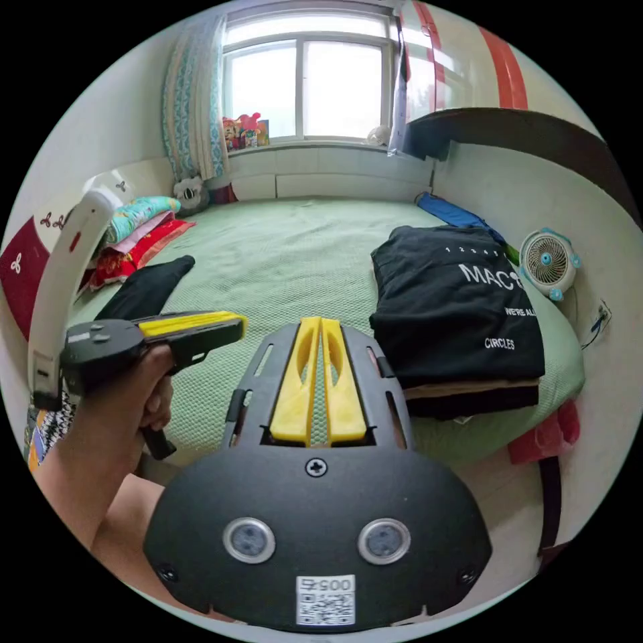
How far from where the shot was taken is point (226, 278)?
1.423 feet

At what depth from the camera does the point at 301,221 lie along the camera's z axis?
76.2 centimetres

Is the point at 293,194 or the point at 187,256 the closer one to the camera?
the point at 187,256

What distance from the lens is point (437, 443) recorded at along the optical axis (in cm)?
19.7

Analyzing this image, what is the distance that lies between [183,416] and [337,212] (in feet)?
3.364

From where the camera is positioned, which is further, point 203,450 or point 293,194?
point 293,194

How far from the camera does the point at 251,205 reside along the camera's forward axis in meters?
1.107

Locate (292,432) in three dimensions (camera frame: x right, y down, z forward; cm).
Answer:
(-1.1, 3.7, 6.0)

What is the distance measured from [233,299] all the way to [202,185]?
141.5 centimetres

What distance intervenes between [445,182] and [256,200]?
1.498 metres

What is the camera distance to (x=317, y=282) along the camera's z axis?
41.1 centimetres

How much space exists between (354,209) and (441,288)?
0.953m

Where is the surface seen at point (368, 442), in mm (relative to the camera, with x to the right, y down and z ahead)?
(17, 43, 61)

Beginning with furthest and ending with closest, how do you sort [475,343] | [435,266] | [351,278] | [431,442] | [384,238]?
[384,238]
[351,278]
[435,266]
[431,442]
[475,343]

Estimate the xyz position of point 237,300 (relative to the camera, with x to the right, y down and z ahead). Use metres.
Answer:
(-0.186, -0.057, 0.377)

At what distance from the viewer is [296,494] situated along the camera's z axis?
0.125ft

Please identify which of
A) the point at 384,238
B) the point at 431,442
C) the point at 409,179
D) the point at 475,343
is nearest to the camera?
the point at 475,343

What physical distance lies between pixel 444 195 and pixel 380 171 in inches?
21.46

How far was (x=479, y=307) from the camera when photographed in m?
0.182

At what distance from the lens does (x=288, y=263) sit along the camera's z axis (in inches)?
18.58

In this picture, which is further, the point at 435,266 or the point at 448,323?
the point at 435,266

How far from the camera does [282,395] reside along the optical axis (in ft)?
0.237

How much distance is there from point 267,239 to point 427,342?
0.609 meters
